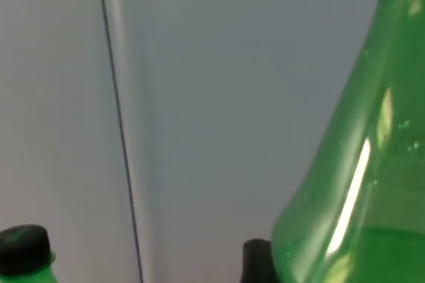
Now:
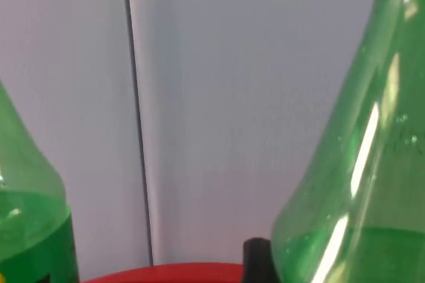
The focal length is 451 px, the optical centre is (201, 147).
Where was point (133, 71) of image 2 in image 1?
[128, 201]
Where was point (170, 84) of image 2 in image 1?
[156, 211]
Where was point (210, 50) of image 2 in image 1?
[183, 189]
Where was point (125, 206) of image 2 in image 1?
out of view
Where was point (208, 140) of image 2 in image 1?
[185, 249]
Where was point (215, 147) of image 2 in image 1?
[190, 253]
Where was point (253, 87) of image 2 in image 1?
[215, 214]
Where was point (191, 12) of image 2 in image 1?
[169, 165]
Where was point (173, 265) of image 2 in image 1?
out of view
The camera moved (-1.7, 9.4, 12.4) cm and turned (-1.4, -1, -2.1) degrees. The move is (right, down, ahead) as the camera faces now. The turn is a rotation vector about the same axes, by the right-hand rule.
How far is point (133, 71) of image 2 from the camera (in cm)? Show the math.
Match in image 1: (128, 201)
Lens distortion: small
Corrected for the turn = (128, 201) rotated by (1.4, 1, 2.1) degrees = (135, 187)
Parallax in y = 187 − 71 = 116 px
Pixels from centre = 187 − 147 = 40 px
Depth = (focal length × move down − pixels from centre × move ahead) / parallax = (451 × 9.4 − 40 × 12.4) / 116 = (4239.4 − 496) / 116 = 3743.4 / 116 = 32.3 cm
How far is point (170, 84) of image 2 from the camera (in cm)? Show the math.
Match in image 1: (156, 211)
Lens distortion: small
Corrected for the turn = (156, 211) rotated by (1.4, 1, 2.1) degrees = (162, 198)
Parallax in y = 198 − 84 = 114 px
Pixels from centre = 198 − 147 = 51 px
Depth = (focal length × move down − pixels from centre × move ahead) / parallax = (451 × 9.4 − 51 × 12.4) / 114 = (4239.4 − 632.4) / 114 = 3607 / 114 = 31.6 cm
